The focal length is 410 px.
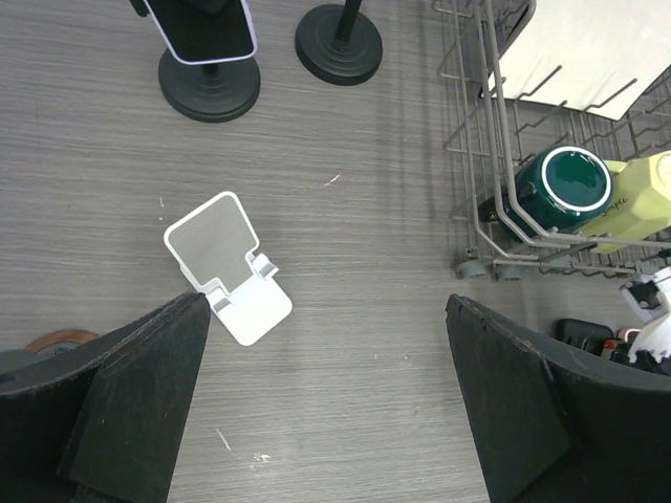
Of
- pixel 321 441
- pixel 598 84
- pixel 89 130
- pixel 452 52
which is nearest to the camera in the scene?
pixel 321 441

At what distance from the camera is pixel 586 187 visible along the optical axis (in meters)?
0.391

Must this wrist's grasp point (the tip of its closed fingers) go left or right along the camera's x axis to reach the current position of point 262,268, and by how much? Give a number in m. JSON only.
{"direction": "left", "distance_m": 0.064}

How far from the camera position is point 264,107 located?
0.478 meters

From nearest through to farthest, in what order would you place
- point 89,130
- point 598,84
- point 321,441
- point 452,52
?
point 321,441
point 89,130
point 598,84
point 452,52

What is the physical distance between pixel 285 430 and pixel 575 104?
0.523 meters

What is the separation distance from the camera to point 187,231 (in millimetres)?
307

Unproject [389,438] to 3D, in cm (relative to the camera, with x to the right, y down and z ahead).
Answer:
(5.4, 18.7, 41.5)

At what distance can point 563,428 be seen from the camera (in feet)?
0.250

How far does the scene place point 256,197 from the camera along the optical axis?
17.67 inches

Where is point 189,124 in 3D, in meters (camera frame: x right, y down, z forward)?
(-0.163, -0.143, 0.453)

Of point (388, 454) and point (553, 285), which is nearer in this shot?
point (388, 454)

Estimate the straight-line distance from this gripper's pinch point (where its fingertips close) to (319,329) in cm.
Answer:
28.5

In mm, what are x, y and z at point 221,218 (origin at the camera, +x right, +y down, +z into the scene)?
(-90, -28, 322)

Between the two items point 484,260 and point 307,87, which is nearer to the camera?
point 484,260

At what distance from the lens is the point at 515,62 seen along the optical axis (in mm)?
464

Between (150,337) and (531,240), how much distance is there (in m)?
0.327

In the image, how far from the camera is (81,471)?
2.92 inches

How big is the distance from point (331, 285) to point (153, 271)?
0.180m

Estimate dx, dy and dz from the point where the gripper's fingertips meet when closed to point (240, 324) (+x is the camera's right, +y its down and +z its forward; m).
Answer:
(-0.091, 0.051, 0.256)

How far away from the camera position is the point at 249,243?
354 millimetres

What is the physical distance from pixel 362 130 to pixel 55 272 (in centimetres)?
36.0

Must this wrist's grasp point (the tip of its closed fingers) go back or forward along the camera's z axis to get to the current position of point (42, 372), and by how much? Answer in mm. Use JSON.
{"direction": "back", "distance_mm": 72}

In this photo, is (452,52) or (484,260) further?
(452,52)

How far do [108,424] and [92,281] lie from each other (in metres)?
0.361

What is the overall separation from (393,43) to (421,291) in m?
0.333

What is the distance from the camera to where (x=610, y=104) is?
1.720 ft
